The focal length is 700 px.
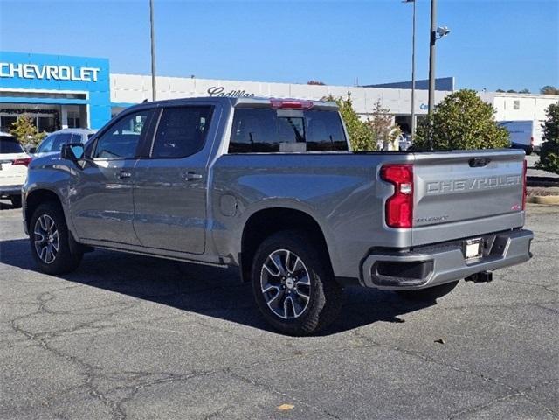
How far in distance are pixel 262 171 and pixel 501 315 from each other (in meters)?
2.59

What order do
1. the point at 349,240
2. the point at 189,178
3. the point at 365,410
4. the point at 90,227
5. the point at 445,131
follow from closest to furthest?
the point at 365,410, the point at 349,240, the point at 189,178, the point at 90,227, the point at 445,131

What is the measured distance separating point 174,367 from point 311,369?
986 mm

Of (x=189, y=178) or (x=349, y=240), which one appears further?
(x=189, y=178)

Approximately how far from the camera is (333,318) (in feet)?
18.9

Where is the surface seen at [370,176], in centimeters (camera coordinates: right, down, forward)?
(68, -25, 519)

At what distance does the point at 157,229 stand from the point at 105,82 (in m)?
36.2

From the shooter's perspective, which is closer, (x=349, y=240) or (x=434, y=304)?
(x=349, y=240)

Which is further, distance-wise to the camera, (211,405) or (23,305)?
(23,305)

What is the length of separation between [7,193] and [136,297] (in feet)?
30.1

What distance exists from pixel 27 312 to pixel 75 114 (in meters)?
37.3

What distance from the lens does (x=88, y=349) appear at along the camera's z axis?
548 centimetres

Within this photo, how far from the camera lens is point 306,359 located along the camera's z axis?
17.1 ft

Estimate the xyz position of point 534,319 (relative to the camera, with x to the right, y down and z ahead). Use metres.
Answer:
(2.29, 0.98, 6.29)

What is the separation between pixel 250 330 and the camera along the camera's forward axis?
19.7 ft

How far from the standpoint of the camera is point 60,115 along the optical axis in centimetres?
4147

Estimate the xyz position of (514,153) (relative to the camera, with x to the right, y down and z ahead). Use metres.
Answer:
(2.02, -0.49, 6.04)

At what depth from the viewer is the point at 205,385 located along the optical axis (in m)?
4.67

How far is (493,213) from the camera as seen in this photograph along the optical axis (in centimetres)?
587

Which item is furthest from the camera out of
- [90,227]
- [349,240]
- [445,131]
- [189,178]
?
[445,131]

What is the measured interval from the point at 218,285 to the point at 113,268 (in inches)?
69.8

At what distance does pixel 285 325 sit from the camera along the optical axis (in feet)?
19.1

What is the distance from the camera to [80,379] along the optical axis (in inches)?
190
